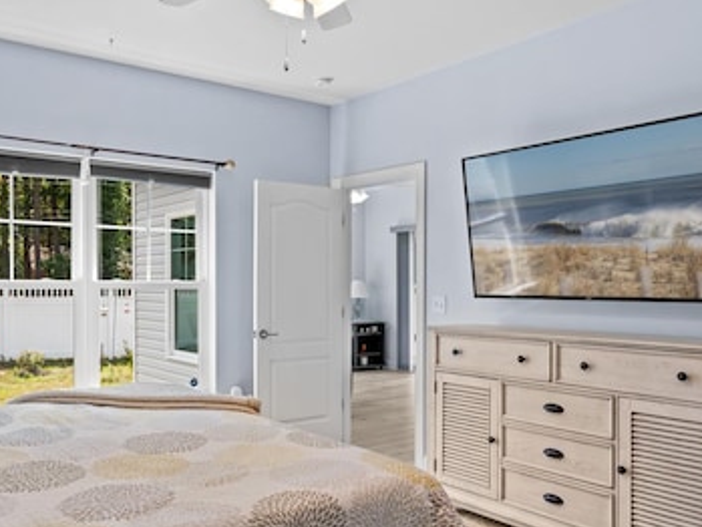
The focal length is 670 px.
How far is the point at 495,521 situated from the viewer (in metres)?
3.74

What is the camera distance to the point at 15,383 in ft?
12.6

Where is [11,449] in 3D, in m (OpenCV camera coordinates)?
(-1.12, 0.61, 2.08)

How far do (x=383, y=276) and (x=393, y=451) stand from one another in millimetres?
4571

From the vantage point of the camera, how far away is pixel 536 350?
135 inches

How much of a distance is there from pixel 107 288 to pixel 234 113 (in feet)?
5.07

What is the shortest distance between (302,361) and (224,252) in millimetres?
965

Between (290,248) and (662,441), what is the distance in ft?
8.61

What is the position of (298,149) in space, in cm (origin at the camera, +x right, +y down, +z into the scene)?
(-42, -86, 515)

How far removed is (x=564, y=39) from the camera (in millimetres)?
3936

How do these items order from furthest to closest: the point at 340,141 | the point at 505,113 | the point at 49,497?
the point at 340,141, the point at 505,113, the point at 49,497

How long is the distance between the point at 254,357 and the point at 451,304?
1380 mm

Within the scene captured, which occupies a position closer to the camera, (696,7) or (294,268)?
(696,7)

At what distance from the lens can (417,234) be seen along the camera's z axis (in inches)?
185

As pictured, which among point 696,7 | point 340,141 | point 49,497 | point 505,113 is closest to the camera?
point 49,497

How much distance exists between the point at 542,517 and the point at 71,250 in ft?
10.1

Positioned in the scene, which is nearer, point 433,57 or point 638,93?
point 638,93

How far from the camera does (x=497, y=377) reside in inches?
142

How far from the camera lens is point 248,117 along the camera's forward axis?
15.9ft

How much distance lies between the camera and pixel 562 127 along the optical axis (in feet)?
13.0

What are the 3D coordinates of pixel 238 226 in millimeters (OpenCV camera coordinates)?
(-820, -264, 4763)

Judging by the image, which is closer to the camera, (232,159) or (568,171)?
(568,171)

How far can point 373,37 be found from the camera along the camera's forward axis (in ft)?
12.9
